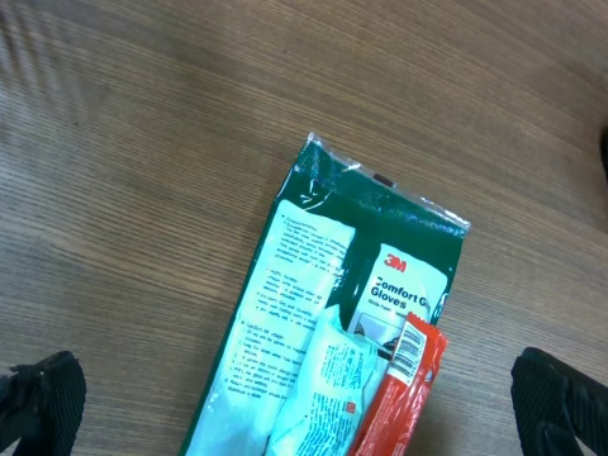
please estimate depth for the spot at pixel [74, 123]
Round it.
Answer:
23 cm
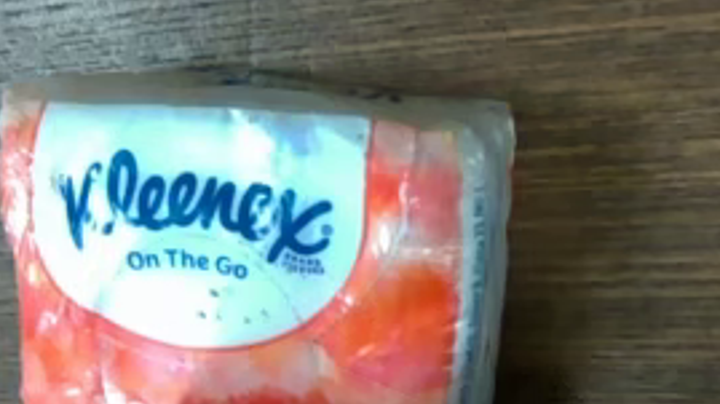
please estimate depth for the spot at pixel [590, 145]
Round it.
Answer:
10 cm
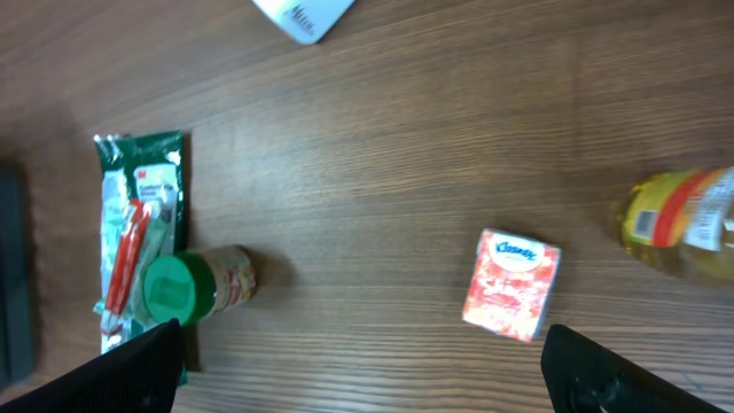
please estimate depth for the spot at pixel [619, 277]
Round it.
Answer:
27 cm
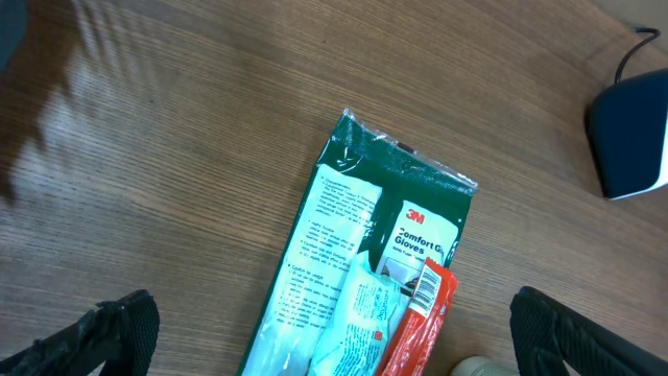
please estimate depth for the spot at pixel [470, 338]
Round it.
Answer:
29 cm
